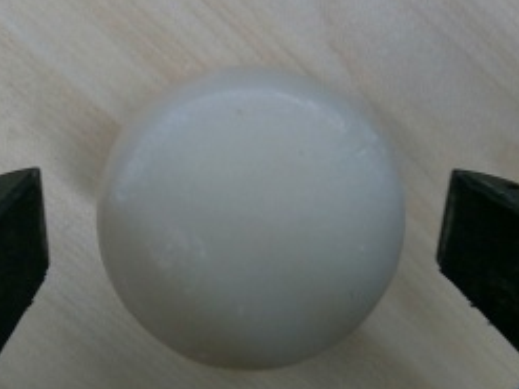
Q1. I want to know how far the white ball is from the camera. Give it in mm. No need to be exact. Leave out the unit.
A1. 92

Q2. What's the grasp width for the white ball? Give it in mm. No need to be exact. Leave out the unit.
A2. 65

